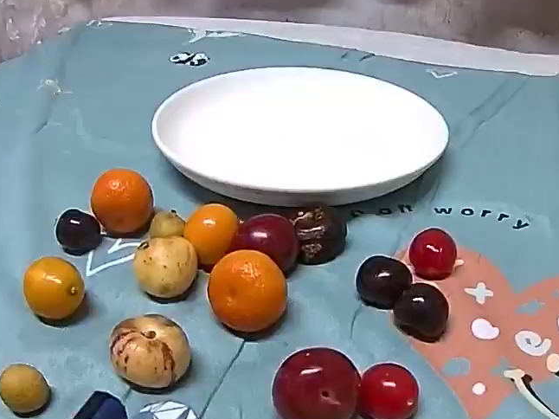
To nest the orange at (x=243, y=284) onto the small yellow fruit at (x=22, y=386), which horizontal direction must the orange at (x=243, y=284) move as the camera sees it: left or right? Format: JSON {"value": "left"}
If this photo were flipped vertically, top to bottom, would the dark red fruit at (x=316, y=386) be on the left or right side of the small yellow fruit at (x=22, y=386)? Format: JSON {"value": "right"}
